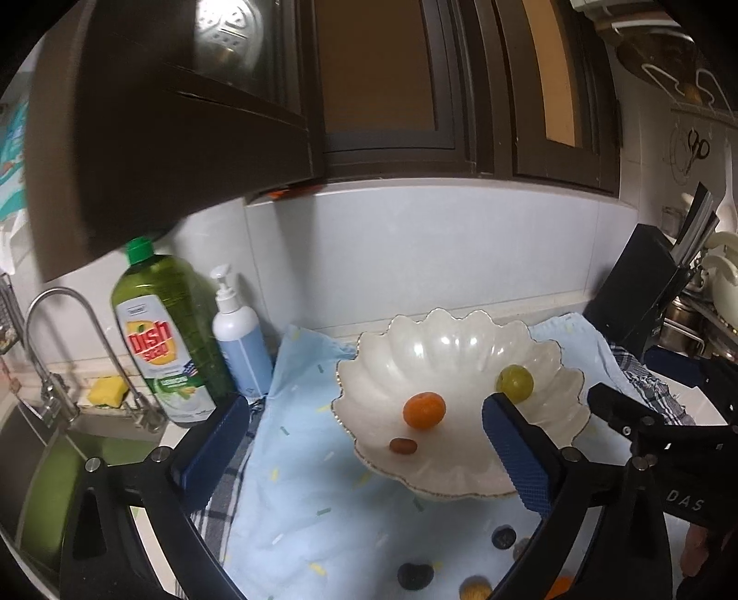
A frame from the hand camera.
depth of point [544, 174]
Approximately 39.9 centimetres.
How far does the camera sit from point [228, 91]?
It's about 11.0 centimetres away.
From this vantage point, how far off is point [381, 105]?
39.6 centimetres.
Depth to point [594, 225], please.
Roughly 39.1 centimetres from the viewpoint.
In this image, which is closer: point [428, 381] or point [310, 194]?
Looks like point [310, 194].
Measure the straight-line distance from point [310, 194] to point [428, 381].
Around 28.6 centimetres.
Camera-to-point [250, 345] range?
About 32.3 centimetres.
